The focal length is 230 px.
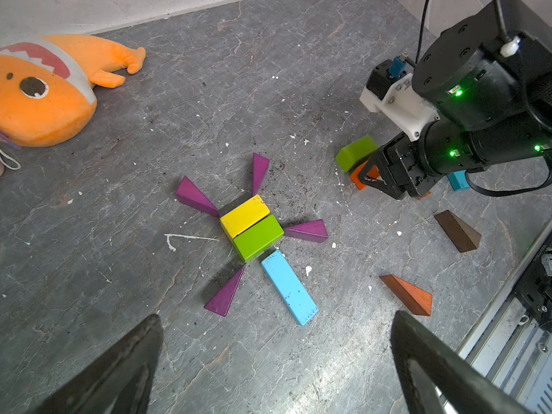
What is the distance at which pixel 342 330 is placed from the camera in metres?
0.299

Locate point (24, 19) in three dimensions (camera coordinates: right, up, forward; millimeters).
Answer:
(-393, 273, 350)

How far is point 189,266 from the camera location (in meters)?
0.293

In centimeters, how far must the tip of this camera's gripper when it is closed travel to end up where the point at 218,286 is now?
21.1

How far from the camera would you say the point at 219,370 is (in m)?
0.263

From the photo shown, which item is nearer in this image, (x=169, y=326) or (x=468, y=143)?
(x=468, y=143)

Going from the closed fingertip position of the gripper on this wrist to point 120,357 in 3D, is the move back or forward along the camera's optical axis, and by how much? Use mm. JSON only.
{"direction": "back", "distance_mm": 25}

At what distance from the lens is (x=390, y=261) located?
341mm

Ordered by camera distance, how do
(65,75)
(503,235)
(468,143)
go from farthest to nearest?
(503,235)
(65,75)
(468,143)

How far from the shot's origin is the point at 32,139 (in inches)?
10.22

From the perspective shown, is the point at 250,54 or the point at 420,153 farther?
the point at 250,54

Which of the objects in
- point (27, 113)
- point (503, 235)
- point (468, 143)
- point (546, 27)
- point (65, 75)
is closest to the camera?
point (546, 27)

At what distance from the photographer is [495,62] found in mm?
154

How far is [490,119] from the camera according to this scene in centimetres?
18.0

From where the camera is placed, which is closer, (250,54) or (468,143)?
(468,143)

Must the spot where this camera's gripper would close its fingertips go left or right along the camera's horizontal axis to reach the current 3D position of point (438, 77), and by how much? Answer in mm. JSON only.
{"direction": "right", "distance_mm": 122}

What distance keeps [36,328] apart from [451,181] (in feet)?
1.996

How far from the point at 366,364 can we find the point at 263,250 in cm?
18.2

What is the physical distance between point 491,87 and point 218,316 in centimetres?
32.3

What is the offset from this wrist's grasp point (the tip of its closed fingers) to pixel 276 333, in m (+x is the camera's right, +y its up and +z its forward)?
(0.000, -0.096, 0.187)

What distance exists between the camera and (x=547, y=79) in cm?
15.5

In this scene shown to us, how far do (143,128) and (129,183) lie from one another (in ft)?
0.279

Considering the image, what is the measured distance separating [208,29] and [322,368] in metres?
0.561

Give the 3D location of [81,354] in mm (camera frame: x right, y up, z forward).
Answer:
(-203, -144, 247)

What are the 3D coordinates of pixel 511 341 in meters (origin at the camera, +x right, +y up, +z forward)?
(0.332, -0.177, 0.332)

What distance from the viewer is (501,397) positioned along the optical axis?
0.055m

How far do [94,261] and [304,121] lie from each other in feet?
1.170
